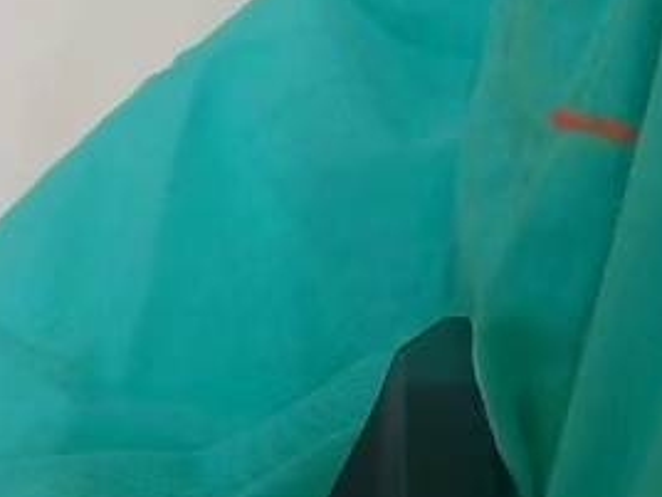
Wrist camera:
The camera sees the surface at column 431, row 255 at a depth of 108 millimetres.
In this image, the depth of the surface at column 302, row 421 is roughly 102 millimetres.
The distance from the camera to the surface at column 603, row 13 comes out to 90 millimetres.
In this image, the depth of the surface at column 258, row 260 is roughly 118 millimetres.
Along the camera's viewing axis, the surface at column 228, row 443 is 106 millimetres out.
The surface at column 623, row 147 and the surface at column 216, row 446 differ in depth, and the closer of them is the surface at column 623, row 147.
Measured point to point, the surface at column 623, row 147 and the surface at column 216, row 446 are 56 millimetres apart.
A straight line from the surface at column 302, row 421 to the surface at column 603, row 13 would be 51 millimetres long.
